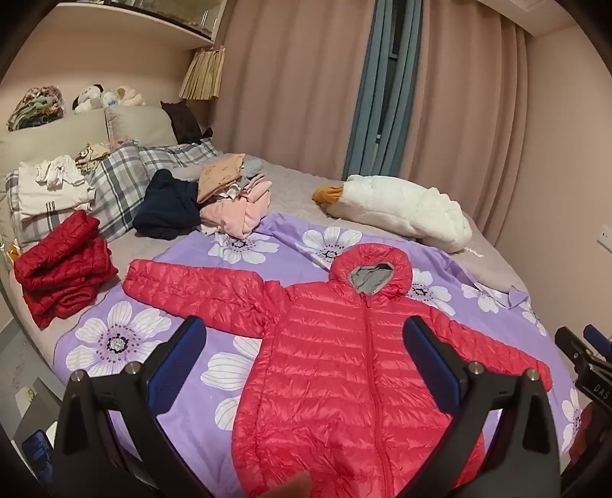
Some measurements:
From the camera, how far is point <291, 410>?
27.6 cm
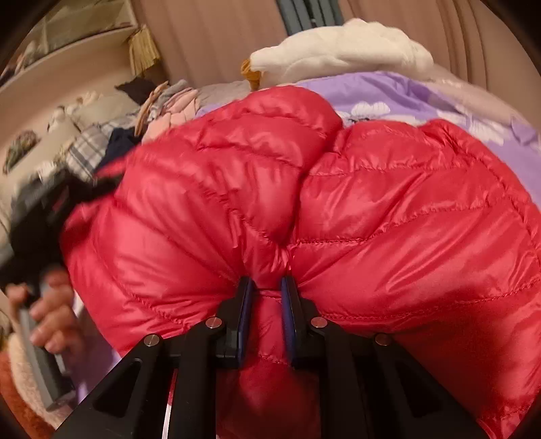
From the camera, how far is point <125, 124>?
82.8 cm
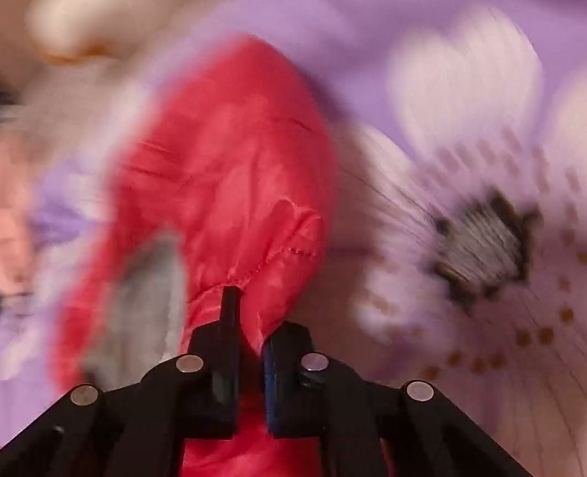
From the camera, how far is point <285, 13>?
17.0 cm
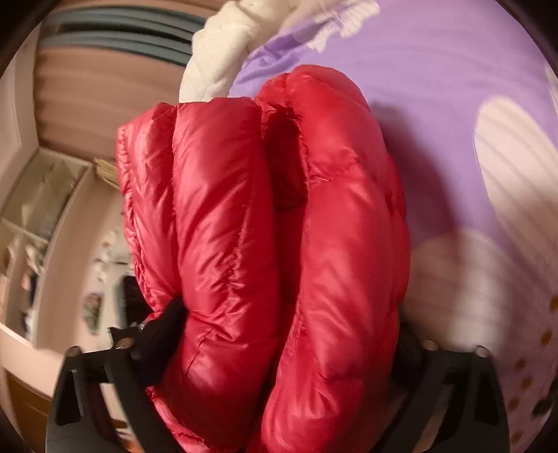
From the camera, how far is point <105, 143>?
121.9 cm
